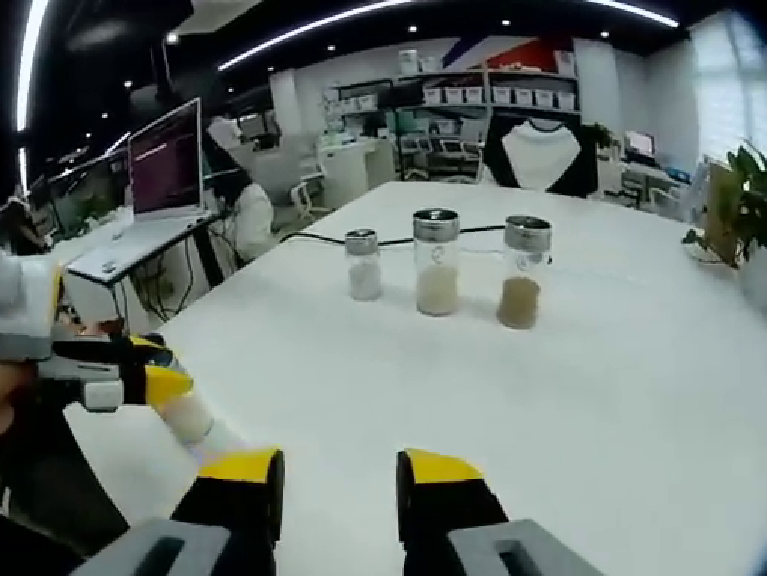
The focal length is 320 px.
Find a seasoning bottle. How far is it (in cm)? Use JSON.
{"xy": [436, 223], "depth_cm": 32.3}
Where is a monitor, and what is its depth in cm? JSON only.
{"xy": [168, 145], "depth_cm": 55.2}
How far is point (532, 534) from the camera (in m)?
0.043
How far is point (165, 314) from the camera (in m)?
1.929
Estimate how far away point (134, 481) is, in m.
0.226
